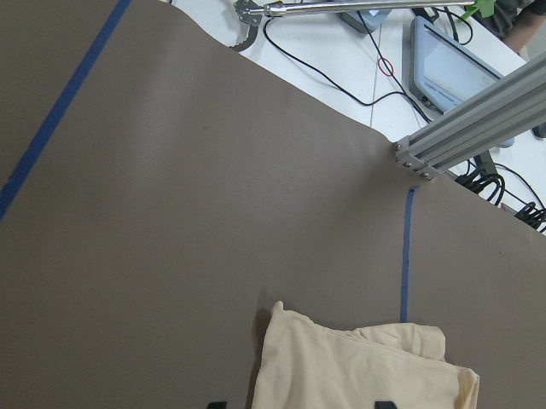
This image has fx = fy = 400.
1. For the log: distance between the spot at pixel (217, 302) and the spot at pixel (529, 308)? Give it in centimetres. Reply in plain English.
Measured in 3D, the distance from the spot at pixel (217, 302) to the spot at pixel (529, 308) is 47.8 centimetres.
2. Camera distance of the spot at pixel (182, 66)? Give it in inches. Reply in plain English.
From the viewpoint of this photo, the spot at pixel (182, 66) is 16.2 inches away.
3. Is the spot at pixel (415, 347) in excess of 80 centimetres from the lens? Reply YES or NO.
NO.
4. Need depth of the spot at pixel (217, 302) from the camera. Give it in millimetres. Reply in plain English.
From the viewpoint of this photo, the spot at pixel (217, 302) is 347 millimetres away.
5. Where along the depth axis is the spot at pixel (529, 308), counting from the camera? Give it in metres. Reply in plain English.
The z-distance from the camera to the spot at pixel (529, 308) is 0.570 metres.
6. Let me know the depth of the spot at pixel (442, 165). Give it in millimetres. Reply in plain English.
The spot at pixel (442, 165) has a depth from the camera of 518 millimetres.
